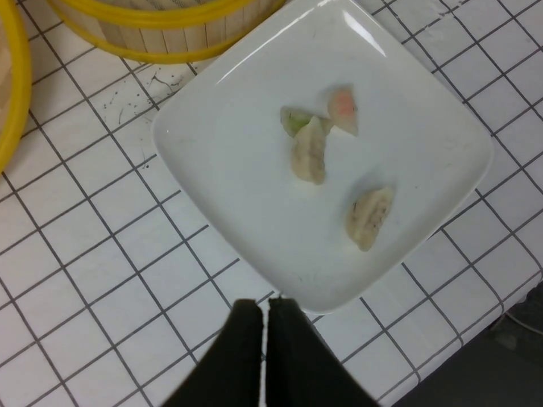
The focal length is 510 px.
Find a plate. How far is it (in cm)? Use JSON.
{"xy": [319, 48], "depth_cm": 47.4}
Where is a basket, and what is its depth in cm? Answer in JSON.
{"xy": [152, 29], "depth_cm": 41.6}
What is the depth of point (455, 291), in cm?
43.9
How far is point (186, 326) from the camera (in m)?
0.422
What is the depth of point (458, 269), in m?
0.443
